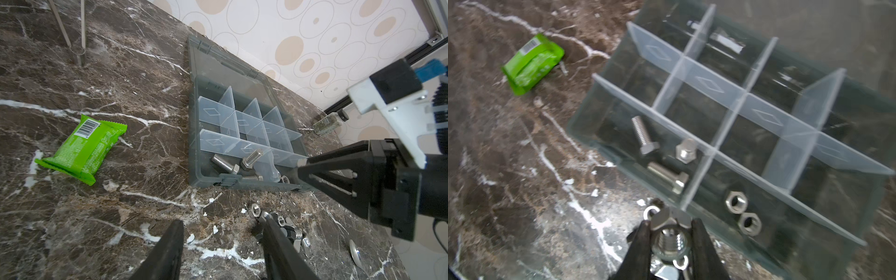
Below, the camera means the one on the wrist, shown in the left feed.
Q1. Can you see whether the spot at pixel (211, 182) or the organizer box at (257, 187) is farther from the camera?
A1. the organizer box at (257, 187)

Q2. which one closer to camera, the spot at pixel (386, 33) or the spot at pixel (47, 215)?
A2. the spot at pixel (47, 215)

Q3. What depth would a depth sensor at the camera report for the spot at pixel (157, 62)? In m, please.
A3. ~0.335 m

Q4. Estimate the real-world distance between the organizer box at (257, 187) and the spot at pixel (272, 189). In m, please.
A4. ~0.037 m

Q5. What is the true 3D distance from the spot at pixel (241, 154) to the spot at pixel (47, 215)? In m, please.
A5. ~0.264 m

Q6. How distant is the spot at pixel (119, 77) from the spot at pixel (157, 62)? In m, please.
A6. ~0.093 m

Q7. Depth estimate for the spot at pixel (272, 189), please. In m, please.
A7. ~0.296 m

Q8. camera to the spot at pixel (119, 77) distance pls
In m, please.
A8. ~0.269 m

